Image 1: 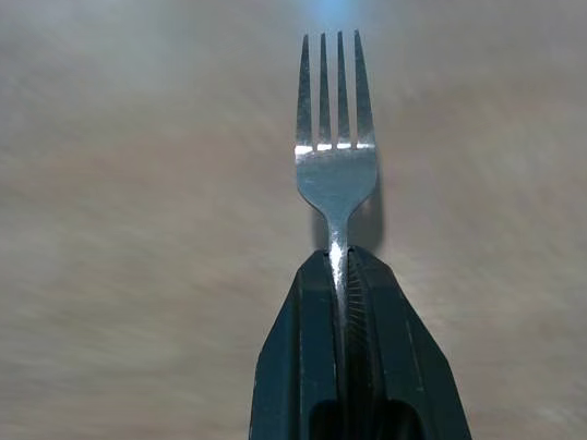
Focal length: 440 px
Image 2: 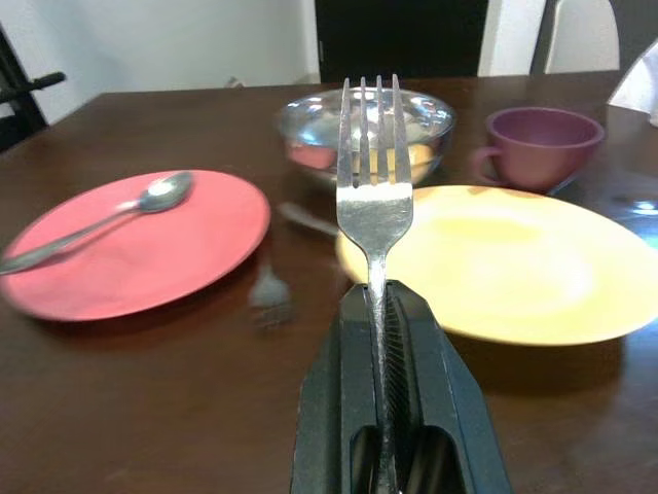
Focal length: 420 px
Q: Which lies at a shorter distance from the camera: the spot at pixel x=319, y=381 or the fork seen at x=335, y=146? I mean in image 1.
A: spot at pixel x=319, y=381
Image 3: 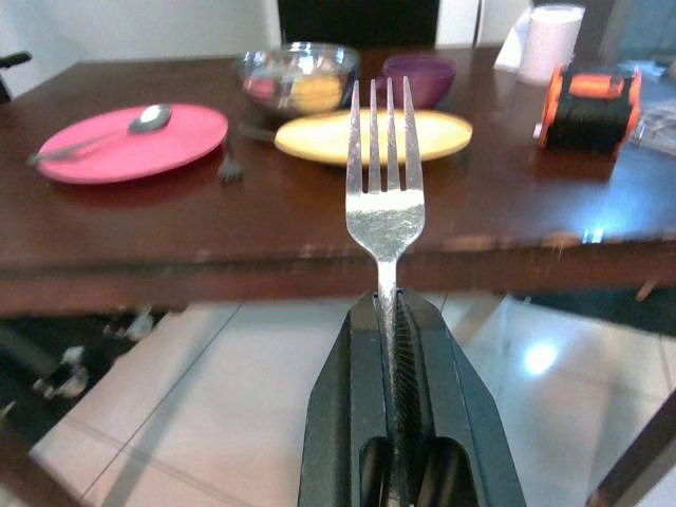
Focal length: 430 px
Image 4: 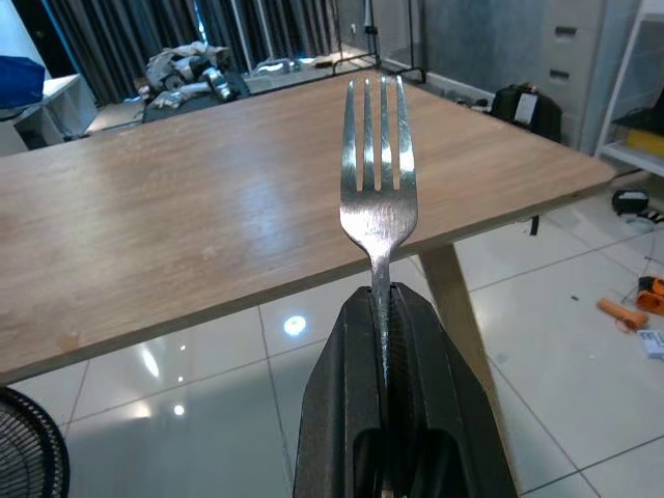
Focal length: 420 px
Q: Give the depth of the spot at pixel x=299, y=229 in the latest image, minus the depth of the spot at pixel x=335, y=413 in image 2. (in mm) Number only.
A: 309
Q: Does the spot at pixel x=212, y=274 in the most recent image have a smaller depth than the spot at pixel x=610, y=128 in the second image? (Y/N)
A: Y
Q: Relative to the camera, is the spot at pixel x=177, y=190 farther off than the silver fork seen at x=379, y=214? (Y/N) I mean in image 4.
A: Y
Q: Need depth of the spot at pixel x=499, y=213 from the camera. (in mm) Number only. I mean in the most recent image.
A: 341
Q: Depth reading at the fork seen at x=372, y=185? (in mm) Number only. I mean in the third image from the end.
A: 127
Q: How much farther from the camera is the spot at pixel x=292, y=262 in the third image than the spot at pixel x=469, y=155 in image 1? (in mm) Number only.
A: 213
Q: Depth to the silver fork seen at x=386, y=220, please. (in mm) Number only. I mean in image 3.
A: 123
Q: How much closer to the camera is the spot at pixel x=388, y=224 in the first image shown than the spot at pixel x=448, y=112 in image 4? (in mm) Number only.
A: 430
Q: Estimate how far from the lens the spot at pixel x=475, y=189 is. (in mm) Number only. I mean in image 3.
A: 414
